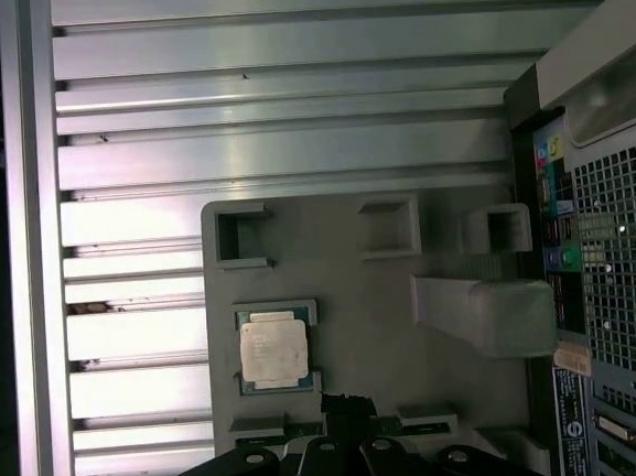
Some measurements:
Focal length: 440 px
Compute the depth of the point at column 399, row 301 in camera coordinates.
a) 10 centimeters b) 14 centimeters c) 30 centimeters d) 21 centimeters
c
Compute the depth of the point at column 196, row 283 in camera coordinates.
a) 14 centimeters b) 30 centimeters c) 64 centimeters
b
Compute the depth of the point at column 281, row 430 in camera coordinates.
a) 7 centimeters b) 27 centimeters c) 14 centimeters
b
